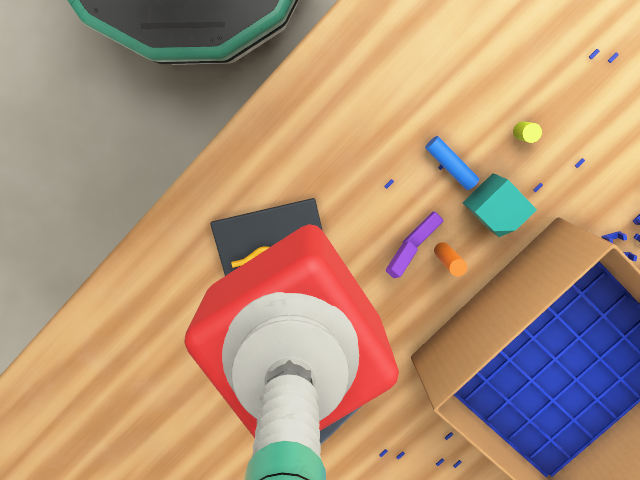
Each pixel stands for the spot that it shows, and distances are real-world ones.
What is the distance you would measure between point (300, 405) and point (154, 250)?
650 millimetres

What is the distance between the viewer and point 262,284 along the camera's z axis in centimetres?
18.5

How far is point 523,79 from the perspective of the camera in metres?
0.727

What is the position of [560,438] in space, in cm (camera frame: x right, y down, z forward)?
(35.5, 29.3, 85.5)

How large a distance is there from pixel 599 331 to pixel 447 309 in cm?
21.8

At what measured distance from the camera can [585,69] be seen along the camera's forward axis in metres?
0.727

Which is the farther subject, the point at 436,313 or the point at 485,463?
the point at 485,463

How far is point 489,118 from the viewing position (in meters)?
0.737

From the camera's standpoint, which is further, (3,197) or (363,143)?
(3,197)

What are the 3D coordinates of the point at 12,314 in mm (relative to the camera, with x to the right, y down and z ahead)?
(-821, 199, 1545)

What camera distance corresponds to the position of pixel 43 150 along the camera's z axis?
4.718ft

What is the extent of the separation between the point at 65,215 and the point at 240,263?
0.919 meters

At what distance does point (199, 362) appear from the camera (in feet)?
0.616

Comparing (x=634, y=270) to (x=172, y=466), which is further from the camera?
(x=172, y=466)

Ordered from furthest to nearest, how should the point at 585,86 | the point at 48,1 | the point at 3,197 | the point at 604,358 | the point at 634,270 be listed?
1. the point at 3,197
2. the point at 48,1
3. the point at 604,358
4. the point at 585,86
5. the point at 634,270

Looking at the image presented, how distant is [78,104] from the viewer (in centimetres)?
141.4

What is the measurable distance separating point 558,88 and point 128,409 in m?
0.721

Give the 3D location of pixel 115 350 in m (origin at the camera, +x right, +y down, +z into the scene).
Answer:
(-0.280, 0.151, 0.793)

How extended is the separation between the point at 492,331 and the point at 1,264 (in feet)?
4.315

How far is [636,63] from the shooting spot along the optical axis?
0.729 m

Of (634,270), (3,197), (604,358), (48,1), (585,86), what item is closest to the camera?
(634,270)

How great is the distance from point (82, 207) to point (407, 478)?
1.054 m

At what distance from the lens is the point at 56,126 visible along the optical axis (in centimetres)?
142.5
